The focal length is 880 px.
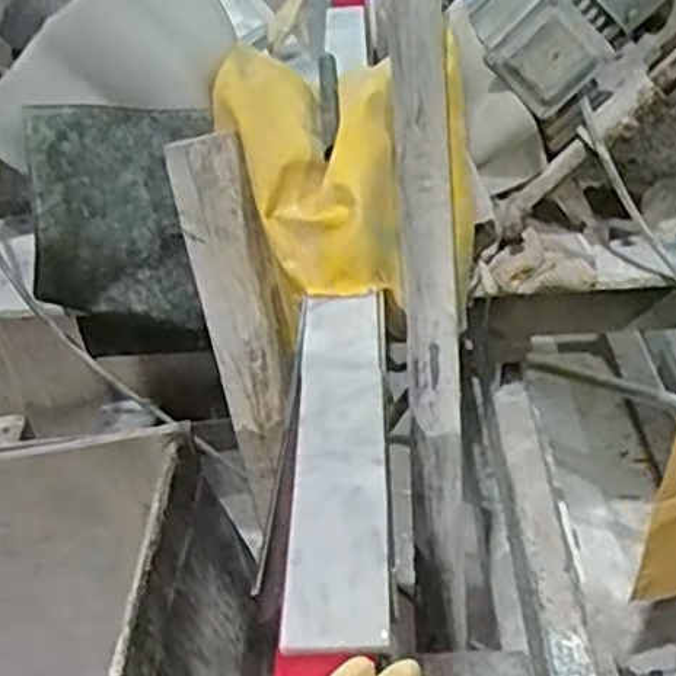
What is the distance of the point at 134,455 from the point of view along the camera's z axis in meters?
1.021

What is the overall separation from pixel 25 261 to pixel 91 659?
54.8 centimetres

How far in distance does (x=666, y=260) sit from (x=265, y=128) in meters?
0.493

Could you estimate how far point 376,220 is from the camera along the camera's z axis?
96.3 cm

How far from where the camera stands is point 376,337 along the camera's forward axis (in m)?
0.869

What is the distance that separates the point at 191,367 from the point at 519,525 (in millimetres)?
893

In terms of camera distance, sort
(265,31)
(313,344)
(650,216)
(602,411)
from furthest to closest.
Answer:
(265,31) > (602,411) > (650,216) > (313,344)

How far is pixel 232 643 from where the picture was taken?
101.9cm

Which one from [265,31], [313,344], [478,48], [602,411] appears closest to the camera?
[313,344]

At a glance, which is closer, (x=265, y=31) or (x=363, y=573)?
(x=363, y=573)

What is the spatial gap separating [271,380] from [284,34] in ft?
5.876

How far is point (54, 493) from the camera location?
1042 millimetres

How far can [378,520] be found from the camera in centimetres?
67.8

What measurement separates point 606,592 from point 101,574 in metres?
0.888

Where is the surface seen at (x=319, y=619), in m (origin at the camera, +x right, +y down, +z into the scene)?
(-0.013, 0.200, 0.624)

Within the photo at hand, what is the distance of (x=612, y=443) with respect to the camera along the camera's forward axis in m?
1.804

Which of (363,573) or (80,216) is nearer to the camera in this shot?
(363,573)

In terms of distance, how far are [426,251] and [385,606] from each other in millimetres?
456

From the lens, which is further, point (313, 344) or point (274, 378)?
point (274, 378)

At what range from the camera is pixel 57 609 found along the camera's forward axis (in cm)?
115.6

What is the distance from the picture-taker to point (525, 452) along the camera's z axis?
1104mm

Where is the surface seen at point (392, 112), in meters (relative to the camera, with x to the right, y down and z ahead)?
(0.059, -0.245, 0.957)

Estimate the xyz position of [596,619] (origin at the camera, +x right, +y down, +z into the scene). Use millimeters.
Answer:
(437, 476, 1484)
